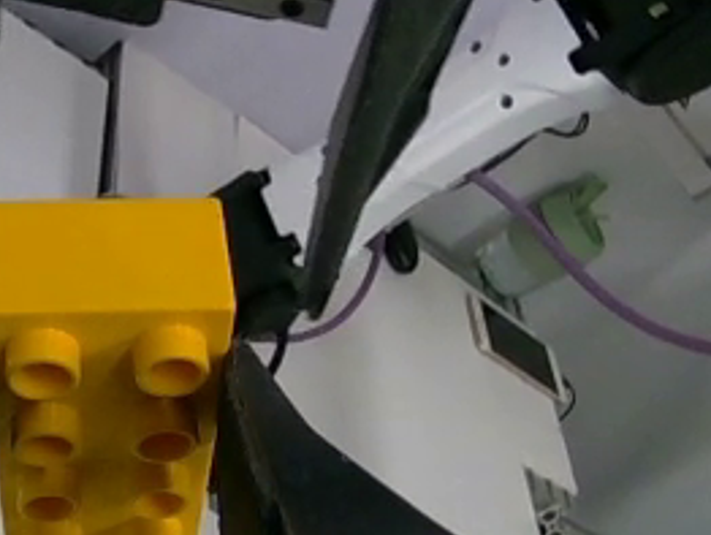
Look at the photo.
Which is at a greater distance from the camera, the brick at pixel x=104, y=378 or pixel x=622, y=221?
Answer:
pixel x=622, y=221
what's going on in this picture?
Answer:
a yellow toy brick with studs is right up close beside some black gripper fingers, with a white table, a phone-like device, a green bottle and a purple cable in the background.
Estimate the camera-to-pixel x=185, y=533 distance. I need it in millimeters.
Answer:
roughly 81 millimeters
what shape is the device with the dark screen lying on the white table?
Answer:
it's a flat rectangle.
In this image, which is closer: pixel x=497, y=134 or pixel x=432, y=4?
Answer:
pixel x=432, y=4
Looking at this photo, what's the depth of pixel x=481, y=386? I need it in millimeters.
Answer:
roughly 1084 millimeters
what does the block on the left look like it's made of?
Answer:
it looks like it's made of plastic.
